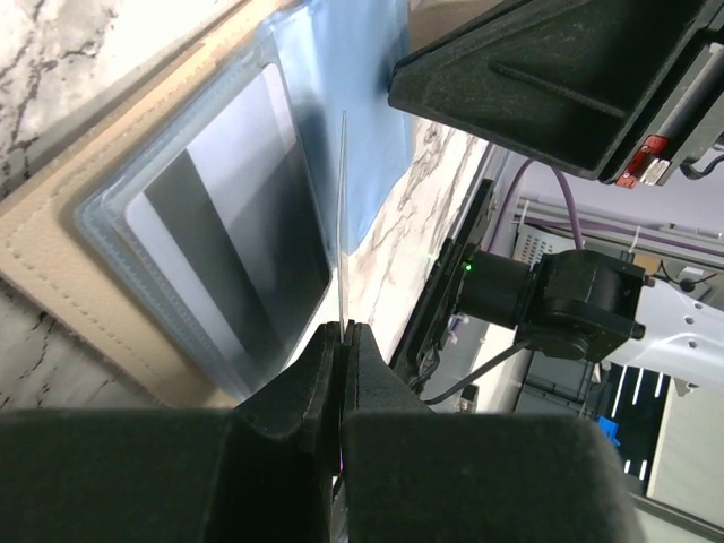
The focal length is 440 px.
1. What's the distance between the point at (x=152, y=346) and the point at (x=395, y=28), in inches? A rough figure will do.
5 in.
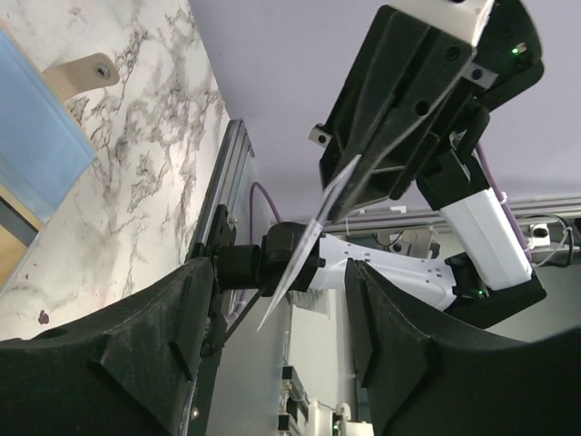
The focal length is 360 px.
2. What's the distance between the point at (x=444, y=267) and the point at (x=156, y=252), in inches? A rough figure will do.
14 in.
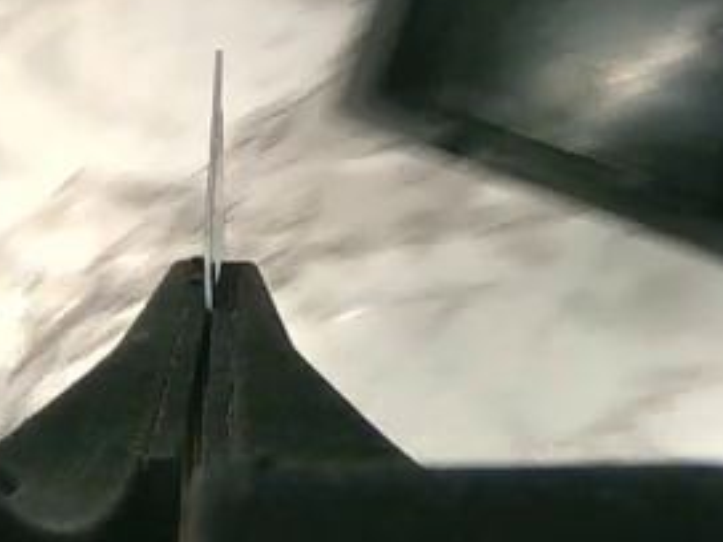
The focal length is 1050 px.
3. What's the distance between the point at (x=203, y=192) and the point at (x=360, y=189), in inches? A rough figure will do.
2 in.
